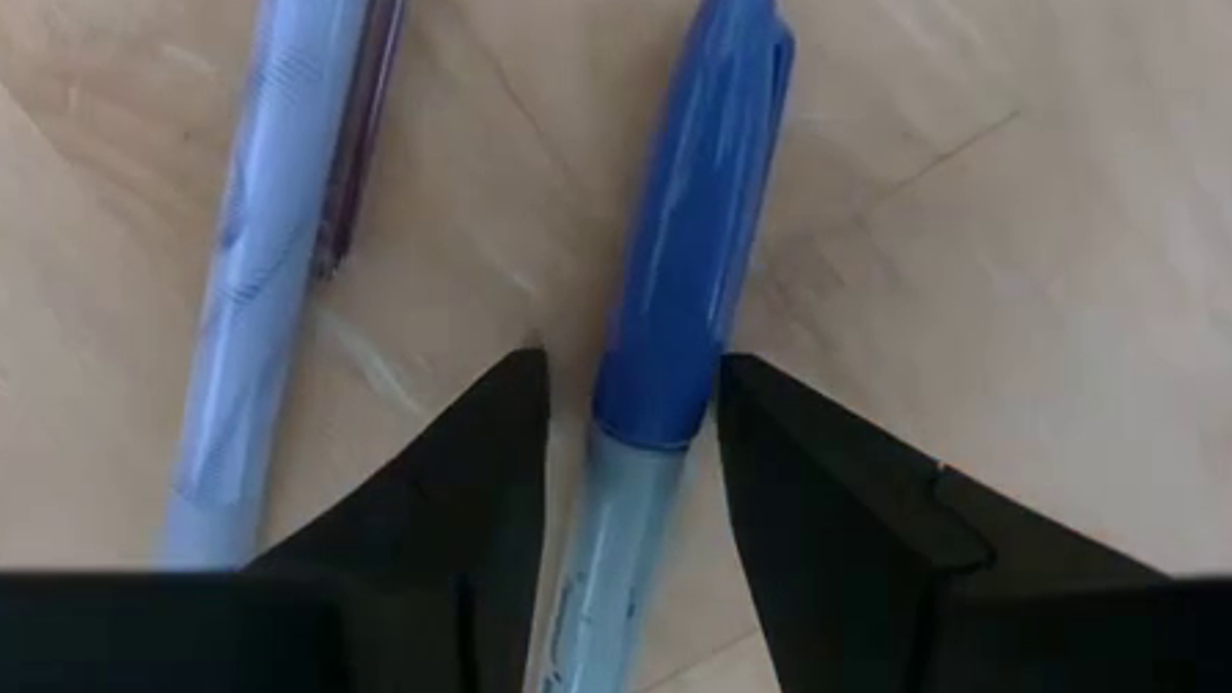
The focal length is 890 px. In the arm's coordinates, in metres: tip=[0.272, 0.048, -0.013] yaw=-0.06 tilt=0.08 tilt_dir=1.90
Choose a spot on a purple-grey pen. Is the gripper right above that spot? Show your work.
Purple-grey pen: pixel (287, 207)
Where the gripper would land: (626, 383)
Error right in the image ≈ -0.038 m
Error up in the image ≈ 0.024 m
Image right, in the arm's axes = (cos(yaw), sin(yaw)) = (cos(-0.06), sin(-0.06)) = (0.998, -0.060)
Image up, in the arm's axes = (-sin(yaw), cos(yaw)) = (0.060, 0.998)
Move = error right * image right + error up * image up = -0.038 * (0.998, -0.060) + 0.024 * (0.060, 0.998) = (-0.036, 0.026) m
New position = tip + move = (0.272, 0.048) + (-0.036, 0.026) = (0.236, 0.074) m
Length of the move = sqrt((-0.036)^2 + 0.026^2) = 0.044 m
Lined up (within 0.02 m)? 0.044 >= 0.02, so no
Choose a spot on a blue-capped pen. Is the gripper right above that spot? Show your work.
Blue-capped pen: pixel (688, 259)
Where the gripper would land: (626, 383)
Error right in the image ≈ 0.005 m
Error up in the image ≈ 0.019 m
Image right, in the arm's axes = (cos(yaw), sin(yaw)) = (cos(-0.06), sin(-0.06)) = (0.998, -0.060)
Image up, in the arm's axes = (-sin(yaw), cos(yaw)) = (0.060, 0.998)
Move = error right * image right + error up * image up = 0.005 * (0.998, -0.060) + 0.019 * (0.060, 0.998) = (0.006, 0.019) m
New position = tip + move = (0.272, 0.048) + (0.006, 0.019) = (0.278, 0.067) m
Length of the move = sqrt(0.006^2 + 0.019^2) = 0.01992 m
Lined up (within 0.02 m)? 0.01992 < 0.02, so yes
